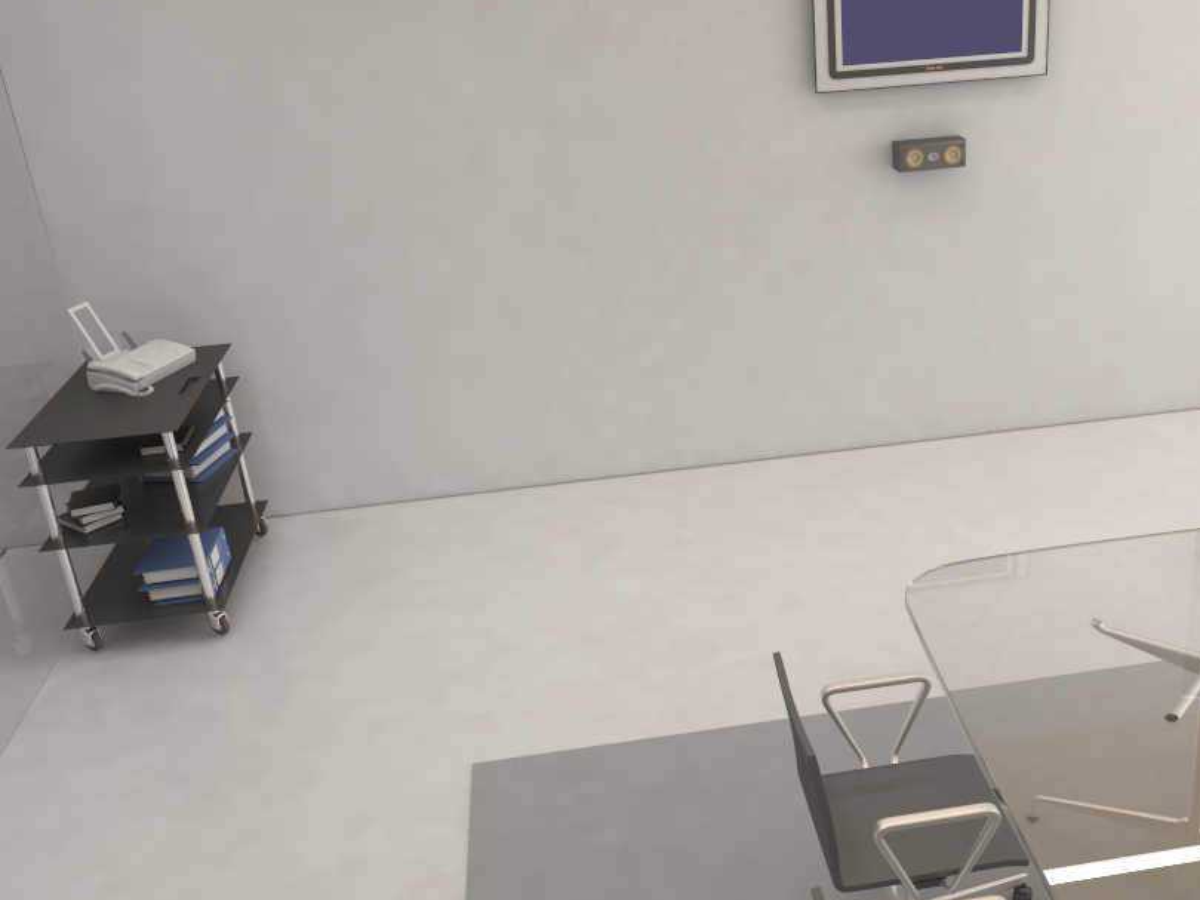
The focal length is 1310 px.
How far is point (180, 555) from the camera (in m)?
5.00
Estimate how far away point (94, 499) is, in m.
4.83
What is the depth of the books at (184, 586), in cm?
506.9
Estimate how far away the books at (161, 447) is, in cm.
484.0
